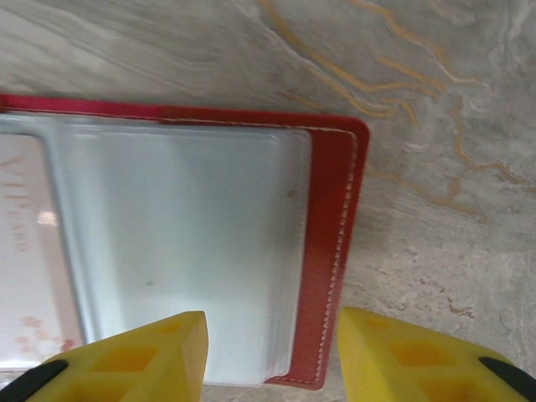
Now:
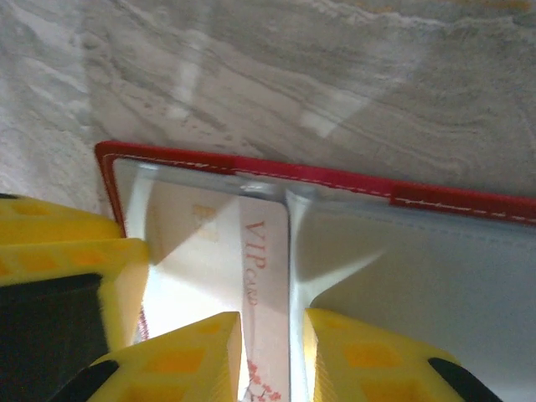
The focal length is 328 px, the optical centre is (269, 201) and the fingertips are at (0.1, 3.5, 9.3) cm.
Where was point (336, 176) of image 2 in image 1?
[113, 107]
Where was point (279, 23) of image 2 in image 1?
out of view
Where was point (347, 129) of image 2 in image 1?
[116, 65]
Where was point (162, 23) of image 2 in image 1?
out of view
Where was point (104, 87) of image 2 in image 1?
out of view
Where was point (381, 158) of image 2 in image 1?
[150, 90]
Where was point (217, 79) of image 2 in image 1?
out of view
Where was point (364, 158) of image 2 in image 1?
[136, 90]
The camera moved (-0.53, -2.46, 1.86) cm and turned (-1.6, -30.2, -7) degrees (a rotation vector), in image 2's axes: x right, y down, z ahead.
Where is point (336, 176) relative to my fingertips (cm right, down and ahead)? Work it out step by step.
Same point in image 1: (113, 107)
Lens distortion: small
Without the rotation = (113, 107) rotated by (1.6, 30.2, 7) degrees = (307, 99)
Parallax in y = 99 − 176 = -77 px
Pixels from centre = 99 − 201 = -102 px
Depth = (focal length × move down − pixels from centre × move ahead) ÷ parallax = (328 × (-2.46) − (-102) × 1.86) ÷ (-77) = (-806.88 − (-189.72)) ÷ (-77) = -617.16 ÷ (-77) = 8.0 cm
Right of the camera = (x − centre x) × depth ÷ focal length = (336 − 269) × 8.0 ÷ 328 = 1.6 cm
Down from the camera = (y − centre y) × depth ÷ focal length = (176 − 201) × 8.0 ÷ 328 = -0.6 cm
From the fingertips = (right, down, depth) − fingertips = (1.6, -0.6, 8.0) − (0.1, 3.5, 9.3) = (1.5, -4.1, -1.3) cm
Would the fingertips close on that exact spot? no
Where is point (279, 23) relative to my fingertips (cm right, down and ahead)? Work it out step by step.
Same point in image 1: out of view, so can't triangulate
Depth by eye ≈ 7.3 cm
Right of the camera = (x − centre x) × depth ÷ focal length = (279 − 269) × 7.3 ÷ 328 = 0.2 cm
Down from the camera = (y − centre y) × depth ÷ focal length = (23 − 201) × 7.3 ÷ 328 = -4.0 cm
From the fingertips = (right, down, depth) − fingertips = (0.2, -4.0, 7.3) − (0.1, 3.5, 9.3) = (0.1, -7.5, -2.0) cm
Would the fingertips close on that exact spot? no
